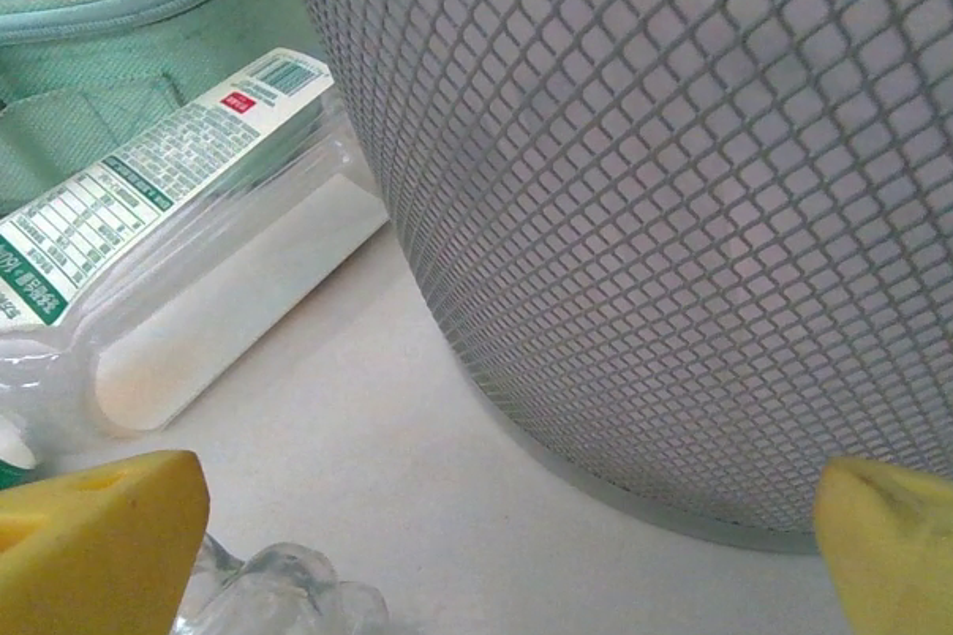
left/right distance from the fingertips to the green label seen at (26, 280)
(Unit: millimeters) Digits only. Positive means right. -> -126
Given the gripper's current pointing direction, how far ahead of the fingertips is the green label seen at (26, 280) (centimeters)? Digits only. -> 7.1
